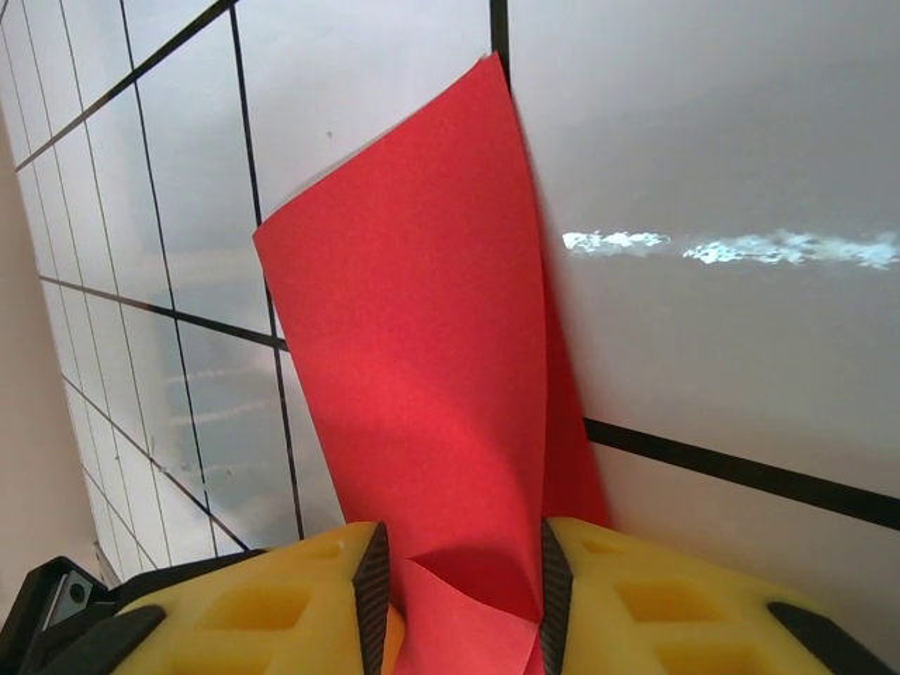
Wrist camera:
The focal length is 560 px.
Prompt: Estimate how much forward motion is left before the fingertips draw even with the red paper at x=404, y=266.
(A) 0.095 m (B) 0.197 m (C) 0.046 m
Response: (C) 0.046 m

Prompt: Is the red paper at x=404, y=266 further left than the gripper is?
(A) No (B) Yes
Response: (B) Yes

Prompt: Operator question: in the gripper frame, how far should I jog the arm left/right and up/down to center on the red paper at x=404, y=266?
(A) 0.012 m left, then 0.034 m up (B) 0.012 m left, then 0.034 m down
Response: (A) 0.012 m left, then 0.034 m up

